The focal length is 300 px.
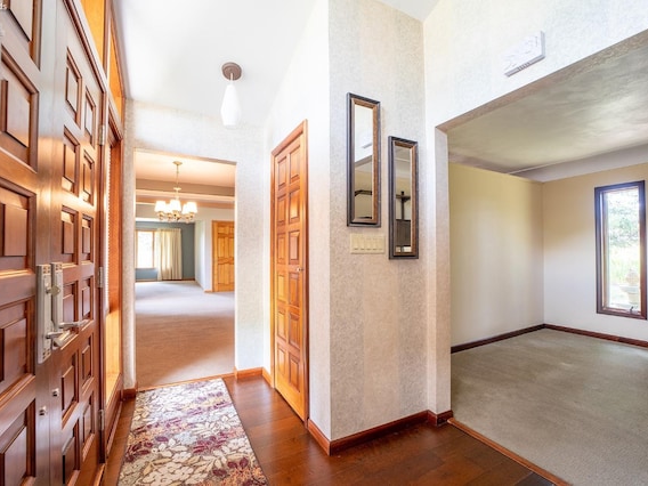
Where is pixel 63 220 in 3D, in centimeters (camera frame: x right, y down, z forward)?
(-95, -8, 110)

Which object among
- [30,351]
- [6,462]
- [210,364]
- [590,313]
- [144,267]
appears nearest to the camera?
[6,462]

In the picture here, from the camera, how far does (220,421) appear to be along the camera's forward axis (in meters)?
2.19

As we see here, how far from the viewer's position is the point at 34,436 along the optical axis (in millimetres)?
854

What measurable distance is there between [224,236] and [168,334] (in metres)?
5.60

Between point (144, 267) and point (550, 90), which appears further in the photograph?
point (144, 267)

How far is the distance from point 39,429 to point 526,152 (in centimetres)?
528

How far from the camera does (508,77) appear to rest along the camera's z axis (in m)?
1.67

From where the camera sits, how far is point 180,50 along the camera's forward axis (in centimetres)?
222

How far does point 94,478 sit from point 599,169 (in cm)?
632

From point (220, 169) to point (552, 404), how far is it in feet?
16.7

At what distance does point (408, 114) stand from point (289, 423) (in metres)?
2.40

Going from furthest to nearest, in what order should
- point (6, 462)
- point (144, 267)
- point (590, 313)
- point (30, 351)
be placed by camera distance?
1. point (144, 267)
2. point (590, 313)
3. point (30, 351)
4. point (6, 462)

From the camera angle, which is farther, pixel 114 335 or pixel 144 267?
pixel 144 267

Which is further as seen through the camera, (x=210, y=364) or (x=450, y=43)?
(x=210, y=364)

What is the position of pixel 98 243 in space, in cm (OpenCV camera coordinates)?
(-123, 0, 163)

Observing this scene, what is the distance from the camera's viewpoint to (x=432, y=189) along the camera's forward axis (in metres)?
2.16

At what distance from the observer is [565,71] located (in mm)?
1473

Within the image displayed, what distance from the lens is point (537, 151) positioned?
161 inches

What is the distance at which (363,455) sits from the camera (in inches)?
70.7

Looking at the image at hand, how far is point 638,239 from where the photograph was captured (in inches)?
154

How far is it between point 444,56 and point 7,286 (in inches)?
100

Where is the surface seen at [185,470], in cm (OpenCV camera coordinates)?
(-79, 129, 169)
